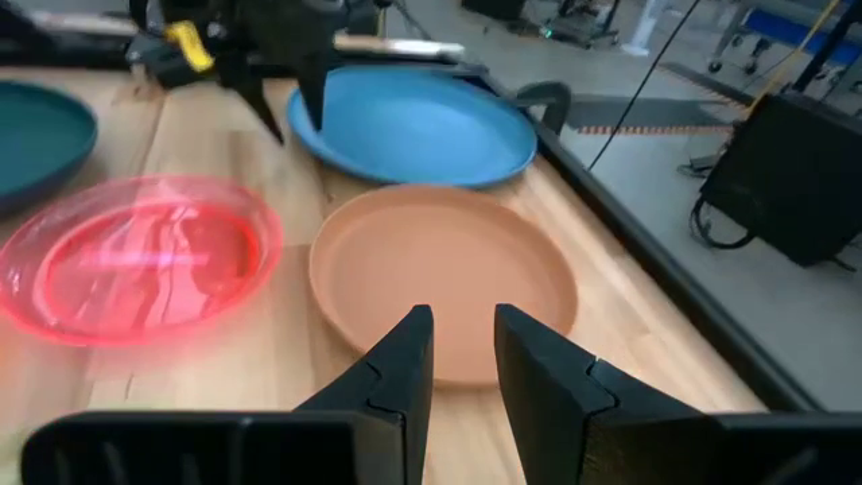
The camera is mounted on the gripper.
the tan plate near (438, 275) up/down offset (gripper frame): down 7.8 centimetres
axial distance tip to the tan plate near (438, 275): 19.7 centimetres
